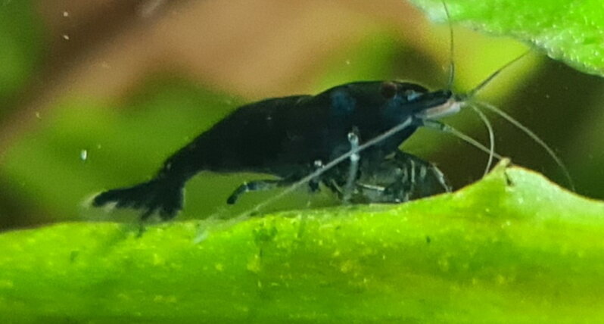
So how long's the dark blue shrimp seen at (287, 141), in centimeters? Use a full sentence.
Answer:
The longest side of the dark blue shrimp seen at (287, 141) is approximately 2.2 cm.
